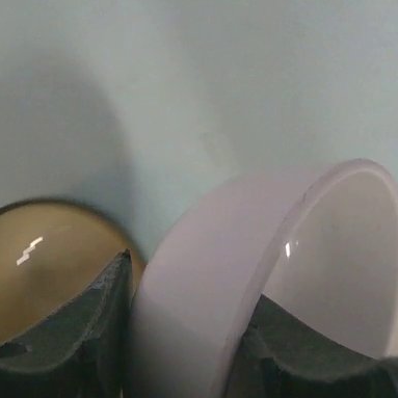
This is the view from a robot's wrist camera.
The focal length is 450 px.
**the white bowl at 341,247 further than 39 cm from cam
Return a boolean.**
False

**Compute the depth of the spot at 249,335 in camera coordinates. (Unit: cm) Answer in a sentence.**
From the viewpoint of this photo, the spot at 249,335 is 8.4 cm away.

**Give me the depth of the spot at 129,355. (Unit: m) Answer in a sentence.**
Measured from the camera, the spot at 129,355 is 0.102 m away.

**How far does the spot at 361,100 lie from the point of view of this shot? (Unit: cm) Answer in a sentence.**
The spot at 361,100 is at a depth of 30.7 cm.

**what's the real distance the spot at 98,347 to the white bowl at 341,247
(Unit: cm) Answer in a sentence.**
In the real scene, the spot at 98,347 and the white bowl at 341,247 are separated by 11.6 cm, point to point.

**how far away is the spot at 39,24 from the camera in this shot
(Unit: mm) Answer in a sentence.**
The camera sees the spot at 39,24 at a depth of 285 mm.

